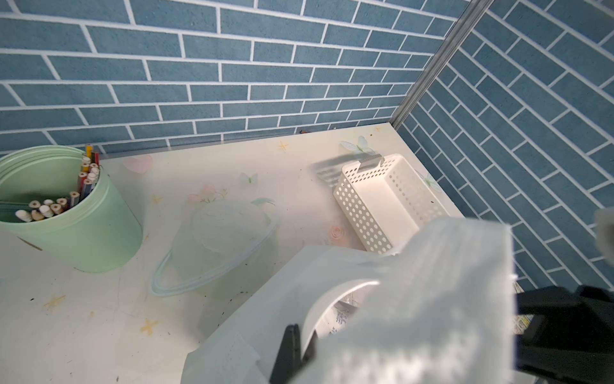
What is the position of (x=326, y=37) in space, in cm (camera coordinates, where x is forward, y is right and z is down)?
(46.9, 5.9, -34.3)

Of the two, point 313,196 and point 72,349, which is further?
point 313,196

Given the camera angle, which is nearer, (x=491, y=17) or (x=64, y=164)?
(x=64, y=164)

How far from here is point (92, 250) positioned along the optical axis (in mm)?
298

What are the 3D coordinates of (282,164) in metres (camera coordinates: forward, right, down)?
(0.565, -0.047, -0.100)

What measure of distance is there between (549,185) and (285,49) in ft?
2.334

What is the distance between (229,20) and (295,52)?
14.9 cm

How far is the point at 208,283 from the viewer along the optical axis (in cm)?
38.3

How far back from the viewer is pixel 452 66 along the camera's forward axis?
655mm

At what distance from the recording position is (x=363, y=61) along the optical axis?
1.851 ft

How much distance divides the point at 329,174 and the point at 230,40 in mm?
353

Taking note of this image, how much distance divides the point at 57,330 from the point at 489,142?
1.006 m

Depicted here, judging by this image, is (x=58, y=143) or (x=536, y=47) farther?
(x=536, y=47)

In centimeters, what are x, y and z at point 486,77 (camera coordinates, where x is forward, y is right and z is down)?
(59.6, 51.8, -33.3)

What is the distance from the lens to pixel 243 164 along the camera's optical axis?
0.532m

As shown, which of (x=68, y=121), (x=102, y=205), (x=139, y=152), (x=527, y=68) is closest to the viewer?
(x=102, y=205)

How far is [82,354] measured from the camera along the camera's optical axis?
29.8 centimetres

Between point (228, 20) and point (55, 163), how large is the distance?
0.324 meters

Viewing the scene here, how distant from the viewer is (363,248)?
1.654 ft

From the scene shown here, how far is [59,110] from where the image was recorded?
1.156 feet

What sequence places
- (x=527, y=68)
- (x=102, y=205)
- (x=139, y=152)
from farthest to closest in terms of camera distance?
(x=527, y=68), (x=139, y=152), (x=102, y=205)

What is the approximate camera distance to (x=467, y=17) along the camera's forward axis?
0.586 metres

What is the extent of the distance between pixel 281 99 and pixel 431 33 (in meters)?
0.455
